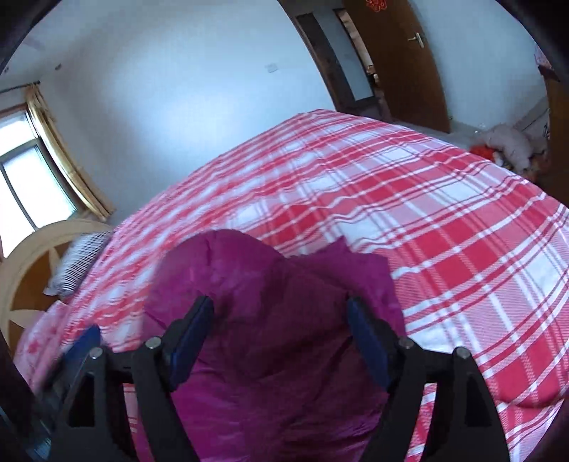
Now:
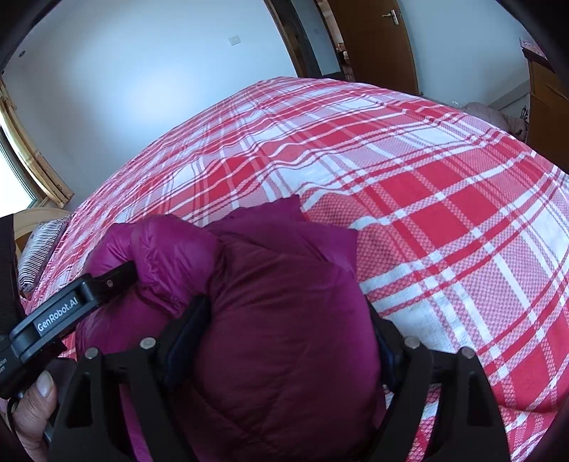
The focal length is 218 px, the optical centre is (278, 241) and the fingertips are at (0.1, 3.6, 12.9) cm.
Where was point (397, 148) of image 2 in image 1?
[428, 206]
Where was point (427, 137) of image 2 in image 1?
[452, 194]
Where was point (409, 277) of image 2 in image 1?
[429, 308]
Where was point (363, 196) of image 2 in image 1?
[401, 250]
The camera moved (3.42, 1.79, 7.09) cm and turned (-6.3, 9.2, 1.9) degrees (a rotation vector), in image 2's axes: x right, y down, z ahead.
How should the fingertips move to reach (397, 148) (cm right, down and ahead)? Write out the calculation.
In image 1: (428, 206)
Lens distortion: too large to triangulate
Depth by eye ≈ 19.3 cm
Right of the camera ≈ 12.8 cm
Down from the camera ≈ -10.1 cm
Offset = (right, down, depth) - fingertips = (12.8, -10.1, 19.3) - (0.1, 3.6, 12.9) = (12.7, -13.7, 6.4) cm
If I closed now, would that point be between the fingertips? no
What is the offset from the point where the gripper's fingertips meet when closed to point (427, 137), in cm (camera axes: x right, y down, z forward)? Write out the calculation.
In image 1: (452, 194)
Lens distortion: too large to triangulate
Depth by eye ≈ 18.8 cm
Right of the camera ≈ 17.4 cm
Down from the camera ≈ -12.1 cm
Offset = (right, down, depth) - fingertips = (17.4, -12.1, 18.8) - (0.1, 3.6, 12.9) = (17.3, -15.7, 5.9) cm
If I closed now, would that point be between the fingertips? no
